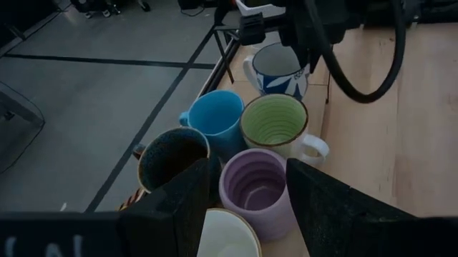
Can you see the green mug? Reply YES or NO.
YES.
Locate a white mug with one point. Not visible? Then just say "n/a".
(281, 69)
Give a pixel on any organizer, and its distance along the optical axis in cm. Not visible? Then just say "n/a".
n/a
